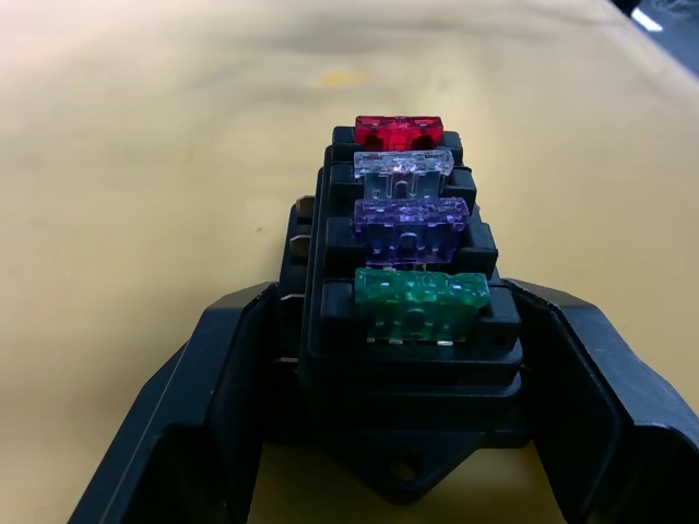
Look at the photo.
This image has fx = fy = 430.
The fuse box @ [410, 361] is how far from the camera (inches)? Looks like 3 in.
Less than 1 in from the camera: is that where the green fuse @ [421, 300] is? No.
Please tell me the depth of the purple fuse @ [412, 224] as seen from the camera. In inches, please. The depth is 3 in.
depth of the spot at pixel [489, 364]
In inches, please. It's 3 in away.
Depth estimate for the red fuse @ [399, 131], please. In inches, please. Somewhere near 4 in.
